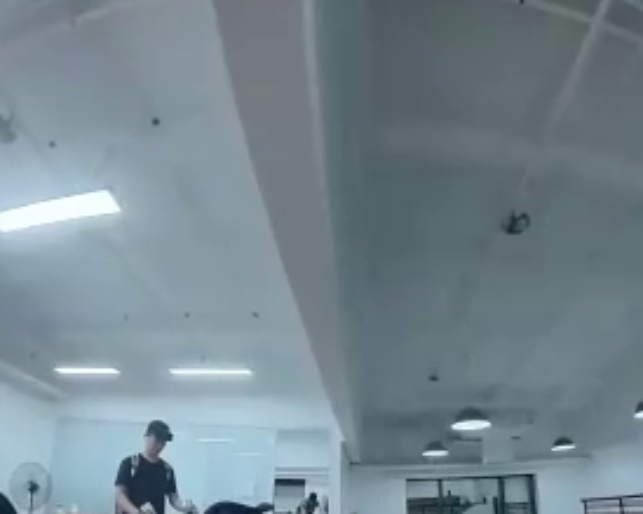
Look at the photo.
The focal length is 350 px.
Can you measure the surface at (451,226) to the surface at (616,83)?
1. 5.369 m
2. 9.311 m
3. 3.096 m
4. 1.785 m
4
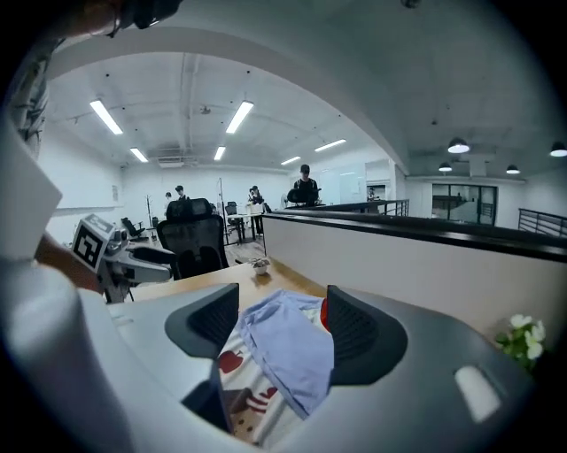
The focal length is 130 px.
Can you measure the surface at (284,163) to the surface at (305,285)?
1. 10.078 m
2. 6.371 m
2
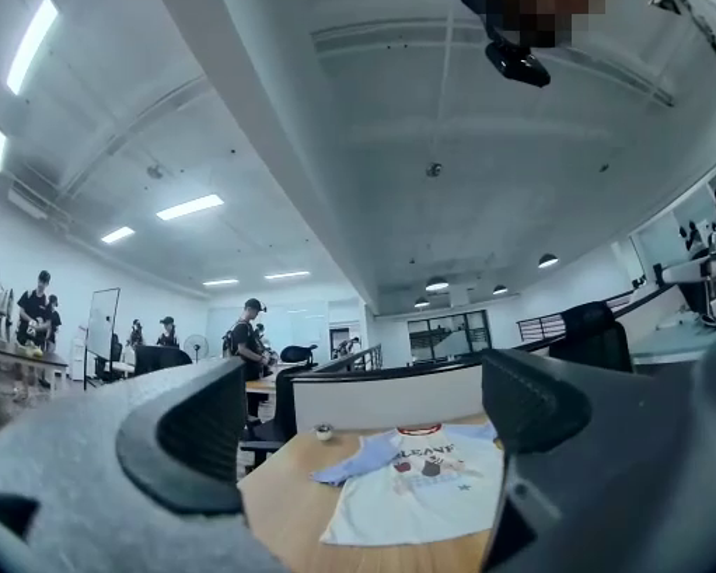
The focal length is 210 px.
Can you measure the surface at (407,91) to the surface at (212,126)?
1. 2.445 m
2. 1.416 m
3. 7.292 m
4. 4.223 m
1
